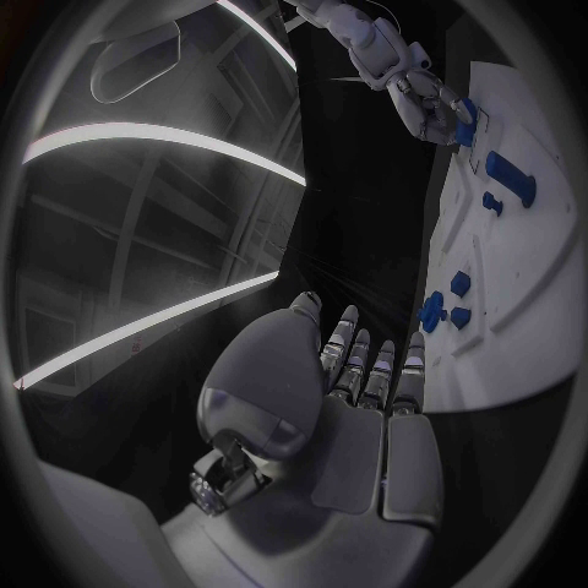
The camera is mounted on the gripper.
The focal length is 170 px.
viewer distance to point (175, 237) ... 1.76 m
closest to lens, point (228, 165) or point (293, 125) ... point (228, 165)
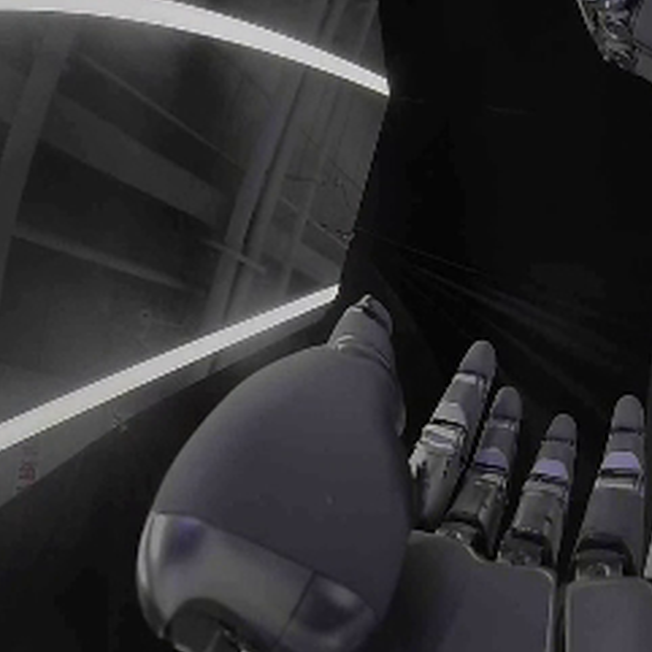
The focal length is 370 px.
viewer distance to point (234, 263) ... 2.53 m
closest to lens, point (255, 106) or point (31, 355) ... point (31, 355)
